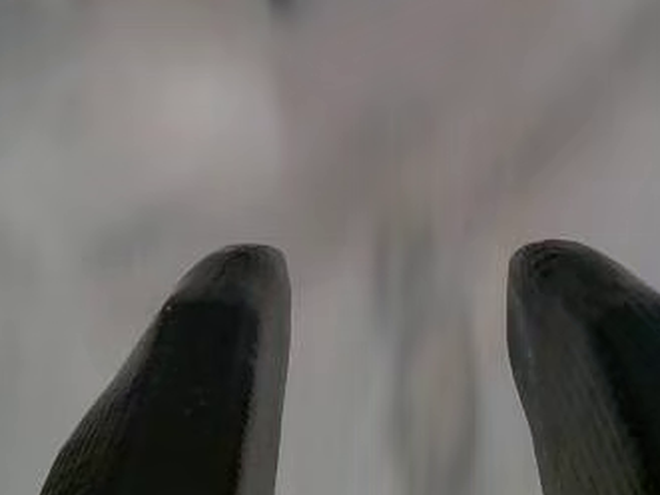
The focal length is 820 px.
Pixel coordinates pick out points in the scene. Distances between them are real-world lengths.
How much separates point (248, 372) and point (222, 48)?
79.1 cm

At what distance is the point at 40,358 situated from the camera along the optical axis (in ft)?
2.64

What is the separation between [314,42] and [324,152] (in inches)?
4.62

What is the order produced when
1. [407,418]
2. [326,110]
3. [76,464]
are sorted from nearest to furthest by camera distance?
1. [76,464]
2. [407,418]
3. [326,110]

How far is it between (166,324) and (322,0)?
782 millimetres

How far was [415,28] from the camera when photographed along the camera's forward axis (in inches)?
31.14

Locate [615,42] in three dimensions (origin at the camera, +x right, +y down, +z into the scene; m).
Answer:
(0.274, -0.196, 0.762)

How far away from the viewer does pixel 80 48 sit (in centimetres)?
86.3

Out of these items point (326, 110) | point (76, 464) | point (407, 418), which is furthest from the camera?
point (326, 110)

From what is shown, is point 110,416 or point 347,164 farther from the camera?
point 347,164

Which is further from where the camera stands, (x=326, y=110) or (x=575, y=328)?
(x=326, y=110)

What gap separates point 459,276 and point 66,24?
1.679 ft

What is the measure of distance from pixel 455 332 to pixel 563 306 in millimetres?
610

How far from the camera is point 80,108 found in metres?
0.85

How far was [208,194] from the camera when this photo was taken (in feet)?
2.60

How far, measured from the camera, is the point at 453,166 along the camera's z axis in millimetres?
751

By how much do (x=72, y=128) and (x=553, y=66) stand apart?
19.38 inches

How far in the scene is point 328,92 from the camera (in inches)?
31.18

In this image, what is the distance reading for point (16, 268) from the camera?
0.83m

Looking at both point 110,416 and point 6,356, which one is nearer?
point 110,416

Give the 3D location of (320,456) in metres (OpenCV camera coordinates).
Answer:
(-0.008, 0.173, 0.680)

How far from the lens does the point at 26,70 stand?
87.6 cm

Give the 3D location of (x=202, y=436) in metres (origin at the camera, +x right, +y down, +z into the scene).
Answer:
(-0.010, 0.014, 0.061)
